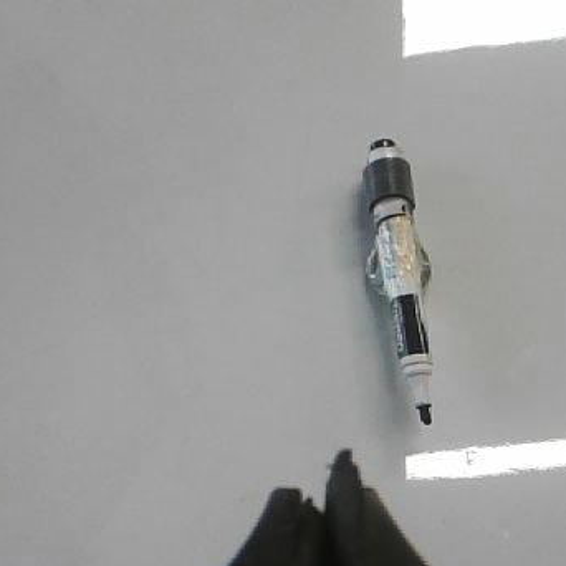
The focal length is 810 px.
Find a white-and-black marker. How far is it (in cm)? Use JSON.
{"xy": [398, 265], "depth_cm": 37.0}
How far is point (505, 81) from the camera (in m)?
0.414
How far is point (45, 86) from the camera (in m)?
0.425
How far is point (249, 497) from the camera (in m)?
0.374
